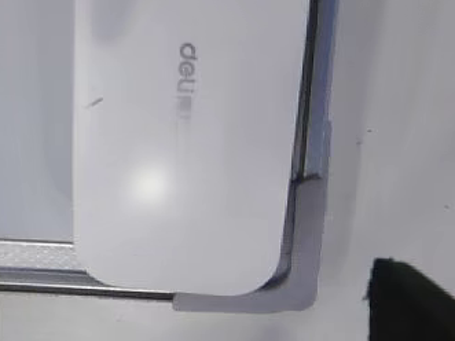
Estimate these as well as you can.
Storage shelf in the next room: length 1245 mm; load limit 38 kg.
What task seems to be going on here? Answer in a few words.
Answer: Probably wiping a whiteboard
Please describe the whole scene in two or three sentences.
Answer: A white, rounded rectangular object marked "deli" lies over the corner of a metal-framed panel that looks like a whiteboard. The frame has a grey corner piece and rests on a pale surface. A dark gripper tip shows at the lower right edge.
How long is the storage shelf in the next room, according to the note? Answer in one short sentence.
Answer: The storage shelf is 1245 mm long.
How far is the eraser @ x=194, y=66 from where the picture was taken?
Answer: 181 mm
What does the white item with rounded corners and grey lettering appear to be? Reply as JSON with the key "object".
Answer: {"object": "whiteboard eraser"}
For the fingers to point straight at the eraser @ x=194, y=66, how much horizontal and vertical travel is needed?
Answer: right by 6 mm; up by 22 mm
